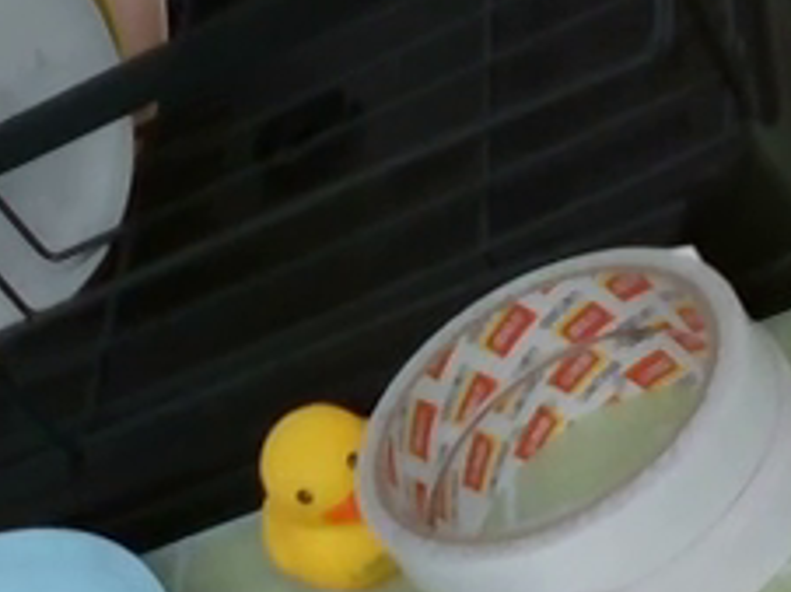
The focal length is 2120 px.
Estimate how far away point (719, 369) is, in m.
0.448
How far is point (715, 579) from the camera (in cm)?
44.4
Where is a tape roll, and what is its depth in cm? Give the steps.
Position in the image: (600, 443)
Edges: (415, 584), (776, 343)
Apparent size = sqrt((776 - 415)^2 + (584 - 343)^2) = 434 px
True size ≈ 9.4 cm
Depth = focal length * true size / apparent size = 2120 * 9.4 / 434 = 45.9 cm
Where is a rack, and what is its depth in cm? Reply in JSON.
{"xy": [498, 40], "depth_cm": 62.2}
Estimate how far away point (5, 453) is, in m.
0.599
